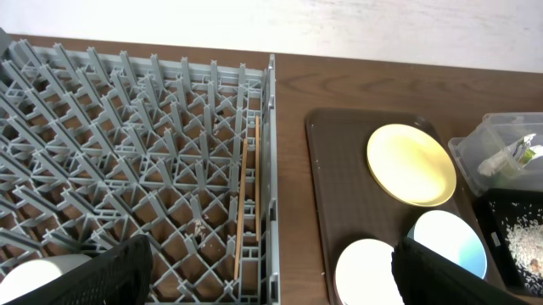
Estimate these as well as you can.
Q: Say the depth of the yellow plate.
A. 55.3 centimeters
B. 103.8 centimeters
A: A. 55.3 centimeters
Q: Estimate the yellow plate's real width, not how big it looks in the image.
A. 35.7 centimeters
B. 18.3 centimeters
A: B. 18.3 centimeters
Q: What's the depth of the thin stick @ (243, 156) in this frame?
A. 75.7 centimeters
B. 116.0 centimeters
C. 49.4 centimeters
A: C. 49.4 centimeters
Q: Can you tell how far the white bowl @ (365, 284) is from the camera?
A. 25.0 centimeters
B. 42.3 centimeters
A: B. 42.3 centimeters
